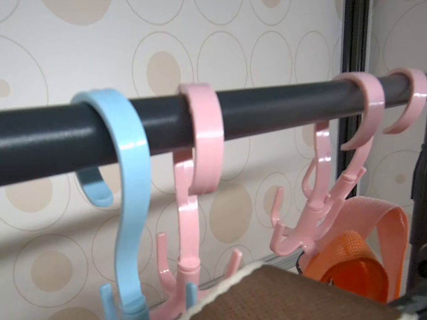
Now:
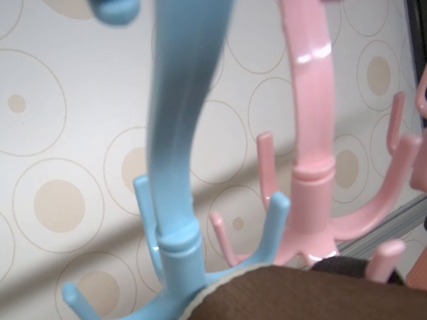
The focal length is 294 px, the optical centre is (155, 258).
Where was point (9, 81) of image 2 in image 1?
out of view
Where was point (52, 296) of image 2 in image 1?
[10, 269]
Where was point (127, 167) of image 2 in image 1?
hidden
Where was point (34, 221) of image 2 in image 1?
[3, 198]
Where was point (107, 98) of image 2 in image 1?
hidden
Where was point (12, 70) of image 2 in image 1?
[2, 57]
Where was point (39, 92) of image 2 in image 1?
[25, 82]
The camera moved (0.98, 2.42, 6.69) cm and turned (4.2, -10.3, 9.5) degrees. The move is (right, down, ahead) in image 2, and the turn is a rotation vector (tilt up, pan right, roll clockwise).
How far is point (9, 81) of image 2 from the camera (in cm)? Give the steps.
Match in image 1: out of view, so can't triangulate
Depth by eye ~ 31.7 cm
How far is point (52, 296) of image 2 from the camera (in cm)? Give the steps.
Match in image 1: (10, 269)
Lens distortion: small
With the camera's turn undone = (10, 269) rotated by (-4.2, 10.3, -9.5) degrees = (75, 307)
Disparity in x = 75 - 52 = 23 px
Pixels from centre = 75 - 155 = -80 px
Depth = (focal length * move right - pixels from centre * move ahead) / disparity = (294 * 0.98 - (-80) * 6.69) / 23 = (288.12 - (-535.2)) / 23 = 823.32 / 23 = 35.8 cm
